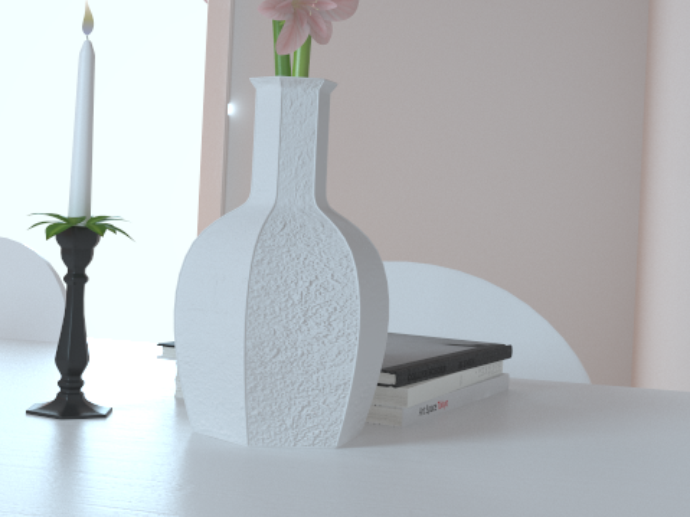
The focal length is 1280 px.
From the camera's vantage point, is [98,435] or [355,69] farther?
[355,69]

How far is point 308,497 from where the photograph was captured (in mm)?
691

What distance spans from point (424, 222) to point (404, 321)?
7.02 ft

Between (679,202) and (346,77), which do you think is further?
(346,77)

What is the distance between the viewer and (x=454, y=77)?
11.4 feet

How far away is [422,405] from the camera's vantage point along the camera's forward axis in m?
0.96

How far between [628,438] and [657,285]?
5.99 feet

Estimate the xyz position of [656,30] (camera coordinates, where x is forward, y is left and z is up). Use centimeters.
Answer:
(307, -73, 54)

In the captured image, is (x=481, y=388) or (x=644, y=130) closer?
(x=481, y=388)

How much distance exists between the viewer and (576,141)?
11.2 feet

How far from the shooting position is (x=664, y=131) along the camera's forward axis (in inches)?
106

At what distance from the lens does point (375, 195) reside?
11.5 feet

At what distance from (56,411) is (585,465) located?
36cm

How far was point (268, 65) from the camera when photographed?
354cm

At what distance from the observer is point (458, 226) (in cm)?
348

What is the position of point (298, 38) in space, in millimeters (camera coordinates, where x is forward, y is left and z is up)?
(824, 30, 143)

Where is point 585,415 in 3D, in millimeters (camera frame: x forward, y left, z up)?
(1035, -189, -123)

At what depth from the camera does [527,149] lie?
344 cm

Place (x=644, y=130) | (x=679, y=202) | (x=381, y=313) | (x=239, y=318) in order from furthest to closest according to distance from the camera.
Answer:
(x=644, y=130)
(x=679, y=202)
(x=381, y=313)
(x=239, y=318)

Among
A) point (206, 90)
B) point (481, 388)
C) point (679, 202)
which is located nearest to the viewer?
point (481, 388)

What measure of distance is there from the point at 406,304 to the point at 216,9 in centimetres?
233

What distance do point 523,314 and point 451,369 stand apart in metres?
0.33

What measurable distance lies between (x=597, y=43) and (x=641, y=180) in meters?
0.38
